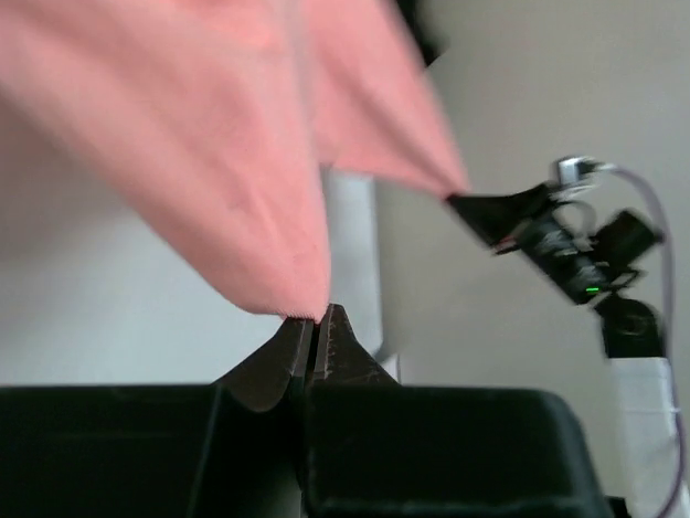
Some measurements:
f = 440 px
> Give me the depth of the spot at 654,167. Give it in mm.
678mm
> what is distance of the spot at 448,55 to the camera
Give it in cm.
82.5cm
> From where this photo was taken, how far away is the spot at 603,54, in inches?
27.9in
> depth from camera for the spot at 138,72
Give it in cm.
14.9cm
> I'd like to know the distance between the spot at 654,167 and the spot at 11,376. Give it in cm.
83.7cm
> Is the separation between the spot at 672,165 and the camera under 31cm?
no
